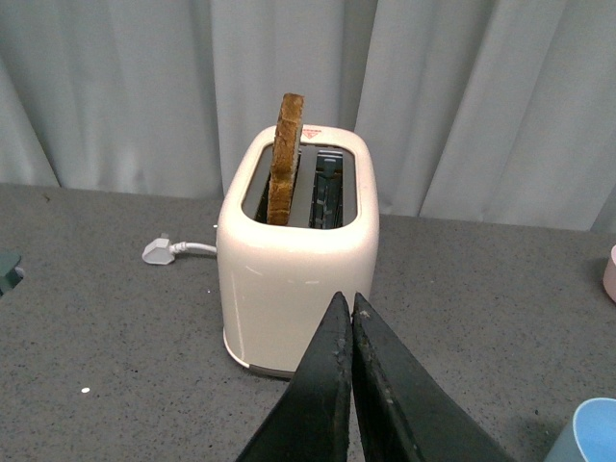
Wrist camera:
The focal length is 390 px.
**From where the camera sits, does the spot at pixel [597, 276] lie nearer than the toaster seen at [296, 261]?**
No

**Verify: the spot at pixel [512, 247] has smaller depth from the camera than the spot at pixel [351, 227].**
No

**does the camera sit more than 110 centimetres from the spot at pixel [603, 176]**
No

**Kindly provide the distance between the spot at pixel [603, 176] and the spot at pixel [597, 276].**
It's about 14.4 centimetres.

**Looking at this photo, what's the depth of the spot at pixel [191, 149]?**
Somewhere near 55.8 centimetres.

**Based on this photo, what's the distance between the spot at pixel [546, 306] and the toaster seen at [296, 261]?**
Around 35.9 centimetres.

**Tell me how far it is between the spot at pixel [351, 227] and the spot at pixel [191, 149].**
My estimate is 36.5 centimetres.

